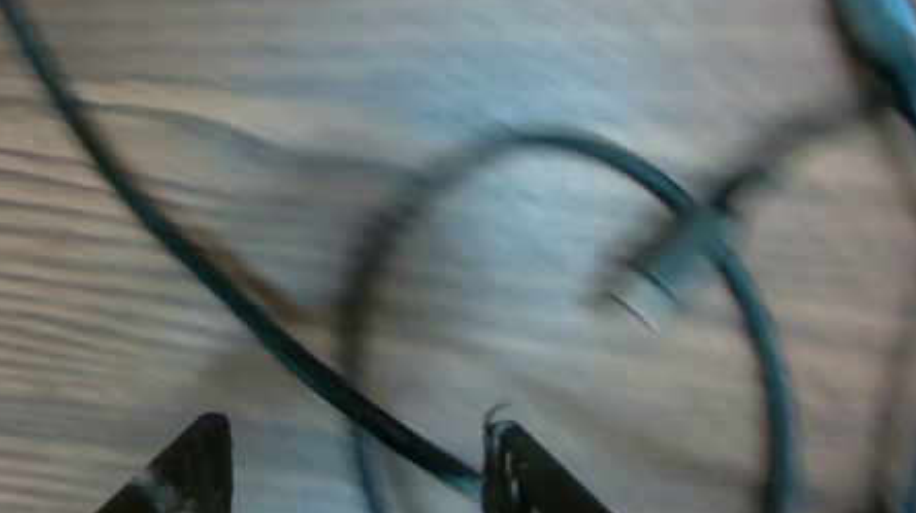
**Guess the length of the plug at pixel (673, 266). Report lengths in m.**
Around 0.030m.

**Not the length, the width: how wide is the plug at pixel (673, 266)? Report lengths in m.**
Around 0.015m.

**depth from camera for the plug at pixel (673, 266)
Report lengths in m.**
Around 0.147m.

